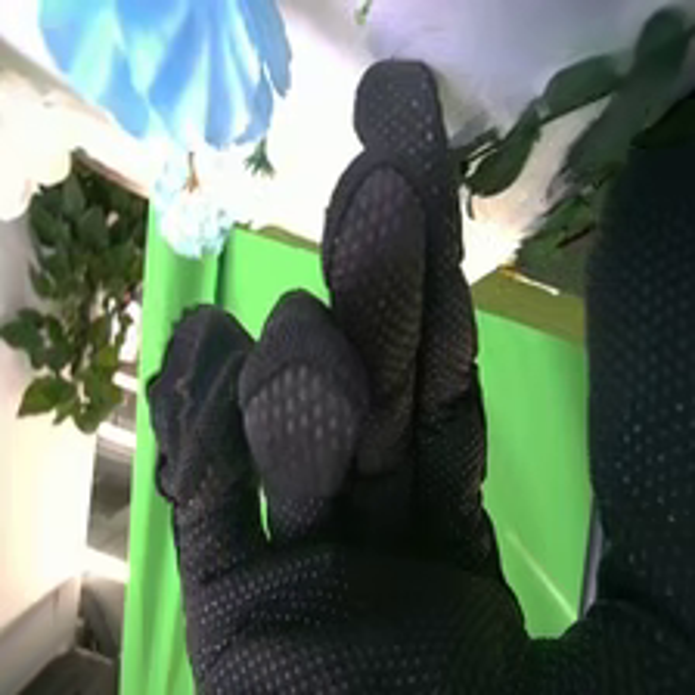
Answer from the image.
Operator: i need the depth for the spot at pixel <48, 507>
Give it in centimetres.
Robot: 288.8 cm.
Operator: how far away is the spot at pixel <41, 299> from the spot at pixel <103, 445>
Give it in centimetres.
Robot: 173.2 cm.
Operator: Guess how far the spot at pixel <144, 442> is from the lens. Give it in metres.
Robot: 1.272 m.
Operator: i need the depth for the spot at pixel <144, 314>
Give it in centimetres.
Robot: 124.2 cm.
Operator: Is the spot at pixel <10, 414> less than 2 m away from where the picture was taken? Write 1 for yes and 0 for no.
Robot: 0
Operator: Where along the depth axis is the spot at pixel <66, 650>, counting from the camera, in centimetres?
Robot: 317.7 cm.
